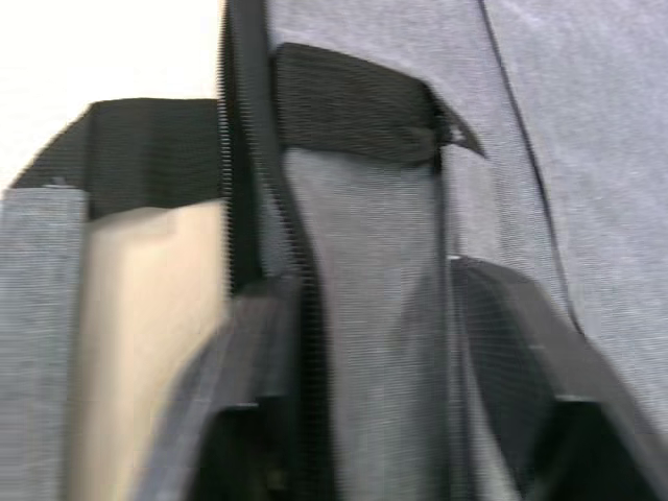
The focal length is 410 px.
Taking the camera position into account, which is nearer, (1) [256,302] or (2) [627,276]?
(1) [256,302]

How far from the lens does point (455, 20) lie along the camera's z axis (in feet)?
0.510

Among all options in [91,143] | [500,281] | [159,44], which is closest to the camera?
[500,281]

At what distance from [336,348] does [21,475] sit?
0.208 feet

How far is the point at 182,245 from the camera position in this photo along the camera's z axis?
10.9 cm

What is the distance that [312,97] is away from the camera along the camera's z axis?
0.360 feet

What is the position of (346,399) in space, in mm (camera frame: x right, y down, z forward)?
(3, 33, 92)

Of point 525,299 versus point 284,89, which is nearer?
point 525,299

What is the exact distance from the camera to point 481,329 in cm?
8.3

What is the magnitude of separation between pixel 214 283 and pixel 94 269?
1.11 inches

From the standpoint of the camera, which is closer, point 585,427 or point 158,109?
point 585,427

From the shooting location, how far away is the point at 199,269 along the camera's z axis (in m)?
0.108

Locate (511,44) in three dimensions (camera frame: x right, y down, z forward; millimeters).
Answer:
(69, -80, 159)

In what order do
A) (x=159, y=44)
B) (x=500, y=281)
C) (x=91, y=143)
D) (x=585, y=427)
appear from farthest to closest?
(x=159, y=44), (x=91, y=143), (x=500, y=281), (x=585, y=427)

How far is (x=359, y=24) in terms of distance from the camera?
0.137 metres

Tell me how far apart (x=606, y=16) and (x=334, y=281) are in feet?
0.605

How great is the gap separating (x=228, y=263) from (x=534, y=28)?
156 millimetres

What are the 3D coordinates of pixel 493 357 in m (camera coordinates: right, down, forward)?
(0.030, 0.020, 0.076)

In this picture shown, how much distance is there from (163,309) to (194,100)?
0.062 m

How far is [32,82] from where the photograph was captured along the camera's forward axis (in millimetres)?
114

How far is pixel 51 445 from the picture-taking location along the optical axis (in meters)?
0.078

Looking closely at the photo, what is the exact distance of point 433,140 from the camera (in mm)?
121

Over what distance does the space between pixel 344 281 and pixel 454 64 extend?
9.8cm
